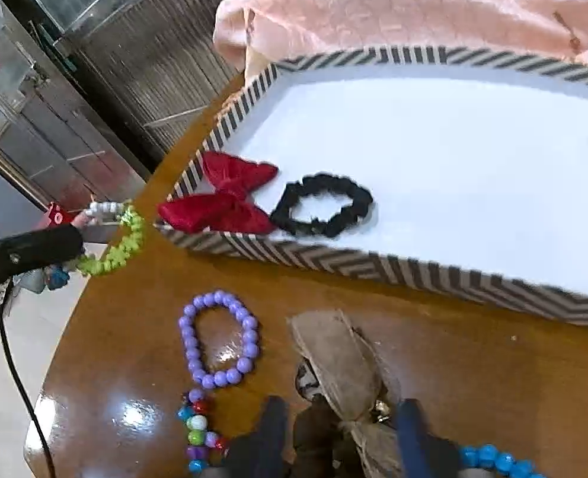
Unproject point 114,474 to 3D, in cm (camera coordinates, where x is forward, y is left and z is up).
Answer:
(20.5, 14.2, -16.4)

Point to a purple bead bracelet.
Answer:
(219, 338)

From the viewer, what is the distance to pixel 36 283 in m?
2.228

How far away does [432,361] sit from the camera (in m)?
0.168

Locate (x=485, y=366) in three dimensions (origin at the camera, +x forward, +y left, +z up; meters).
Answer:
(0.155, -0.096, -0.061)

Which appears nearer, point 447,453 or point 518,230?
point 447,453

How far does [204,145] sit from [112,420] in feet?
0.796

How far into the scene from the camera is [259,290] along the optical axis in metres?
0.243

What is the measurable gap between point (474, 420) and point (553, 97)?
0.909 feet

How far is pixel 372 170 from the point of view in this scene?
0.263 metres

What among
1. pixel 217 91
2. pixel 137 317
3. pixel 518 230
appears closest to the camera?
pixel 518 230

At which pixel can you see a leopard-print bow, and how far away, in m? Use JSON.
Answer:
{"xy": [354, 389], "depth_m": 0.126}

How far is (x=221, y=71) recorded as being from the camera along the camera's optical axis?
92.7 centimetres

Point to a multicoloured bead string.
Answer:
(196, 436)

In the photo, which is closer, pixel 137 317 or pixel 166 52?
pixel 137 317

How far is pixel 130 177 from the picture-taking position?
4.721ft

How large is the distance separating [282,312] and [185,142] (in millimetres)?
303

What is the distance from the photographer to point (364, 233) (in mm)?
231

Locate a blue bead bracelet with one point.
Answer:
(507, 469)

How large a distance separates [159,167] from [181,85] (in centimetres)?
73.6

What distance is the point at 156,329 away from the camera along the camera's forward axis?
0.265 metres
